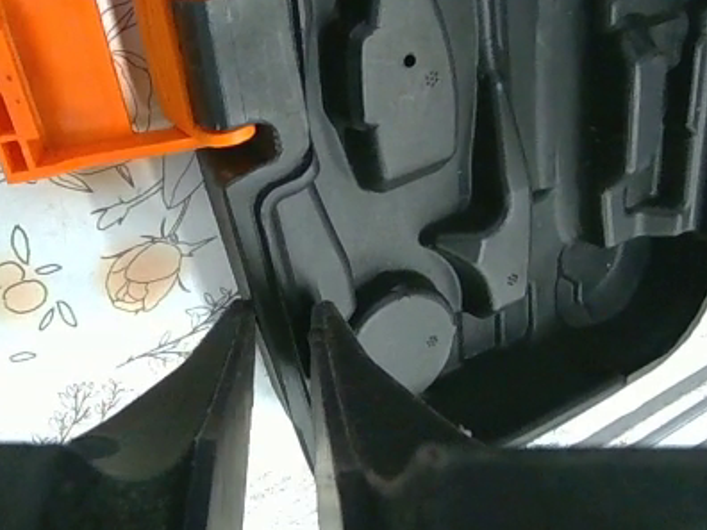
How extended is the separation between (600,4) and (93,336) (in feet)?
0.48

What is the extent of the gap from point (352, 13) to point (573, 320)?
4.98 inches

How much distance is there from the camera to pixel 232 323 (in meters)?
0.12

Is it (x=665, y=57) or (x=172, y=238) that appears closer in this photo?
(x=172, y=238)

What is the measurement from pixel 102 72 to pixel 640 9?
0.13 m

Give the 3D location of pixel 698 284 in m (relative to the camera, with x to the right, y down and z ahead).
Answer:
(0.105, 0.006, 0.220)

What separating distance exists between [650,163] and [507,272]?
0.05 m

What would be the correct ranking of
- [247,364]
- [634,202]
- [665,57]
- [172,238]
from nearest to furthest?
[247,364], [172,238], [665,57], [634,202]

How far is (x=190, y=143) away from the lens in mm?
122

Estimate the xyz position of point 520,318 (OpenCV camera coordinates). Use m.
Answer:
(0.049, 0.016, 0.211)

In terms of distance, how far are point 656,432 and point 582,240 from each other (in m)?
0.15

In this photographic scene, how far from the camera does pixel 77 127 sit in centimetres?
12.7

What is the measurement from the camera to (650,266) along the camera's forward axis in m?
0.23

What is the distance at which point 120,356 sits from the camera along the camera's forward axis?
0.16 m

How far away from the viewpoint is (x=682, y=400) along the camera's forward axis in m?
0.32

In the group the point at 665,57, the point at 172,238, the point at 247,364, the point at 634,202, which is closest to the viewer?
the point at 247,364

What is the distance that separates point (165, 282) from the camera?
160 mm

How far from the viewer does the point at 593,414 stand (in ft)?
0.93

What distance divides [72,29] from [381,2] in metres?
0.06

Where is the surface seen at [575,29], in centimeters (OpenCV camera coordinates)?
(5.5, -5.9, 17.5)

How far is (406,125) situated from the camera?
0.506ft

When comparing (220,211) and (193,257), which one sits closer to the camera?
(220,211)

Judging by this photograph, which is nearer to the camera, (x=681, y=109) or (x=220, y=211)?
(x=220, y=211)
